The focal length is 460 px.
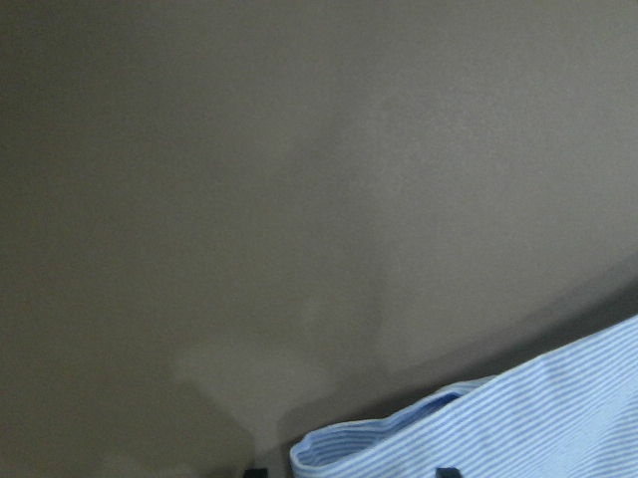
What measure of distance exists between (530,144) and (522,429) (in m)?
0.12

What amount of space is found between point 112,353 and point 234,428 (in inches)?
1.84

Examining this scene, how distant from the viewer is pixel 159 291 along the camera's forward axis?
0.14 metres

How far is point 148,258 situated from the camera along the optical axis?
0.14 m

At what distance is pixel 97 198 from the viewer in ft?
0.42

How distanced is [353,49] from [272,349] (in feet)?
0.34

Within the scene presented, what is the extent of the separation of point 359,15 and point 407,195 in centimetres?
6.3

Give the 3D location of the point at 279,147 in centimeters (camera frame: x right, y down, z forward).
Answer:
(-1.3, -3.0, 14.8)

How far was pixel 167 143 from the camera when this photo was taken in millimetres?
134

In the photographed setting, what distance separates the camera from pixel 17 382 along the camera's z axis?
0.12 metres

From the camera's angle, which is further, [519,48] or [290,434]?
[519,48]

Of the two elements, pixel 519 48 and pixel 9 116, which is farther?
pixel 519 48

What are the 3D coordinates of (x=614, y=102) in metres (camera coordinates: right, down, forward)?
(0.133, -0.063, 0.207)

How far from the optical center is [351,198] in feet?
0.53

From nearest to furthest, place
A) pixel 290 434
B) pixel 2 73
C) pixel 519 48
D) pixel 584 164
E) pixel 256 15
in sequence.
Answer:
pixel 2 73 → pixel 256 15 → pixel 290 434 → pixel 519 48 → pixel 584 164

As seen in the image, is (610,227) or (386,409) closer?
(386,409)

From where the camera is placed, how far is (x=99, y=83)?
125mm

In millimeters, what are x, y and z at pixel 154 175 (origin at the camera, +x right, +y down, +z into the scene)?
(-48, -19, 134)

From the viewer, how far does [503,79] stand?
17.9cm

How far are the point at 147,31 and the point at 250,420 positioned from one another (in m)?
0.12

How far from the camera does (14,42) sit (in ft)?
0.38

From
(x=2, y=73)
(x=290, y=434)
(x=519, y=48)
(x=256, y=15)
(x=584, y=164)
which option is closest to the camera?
(x=2, y=73)
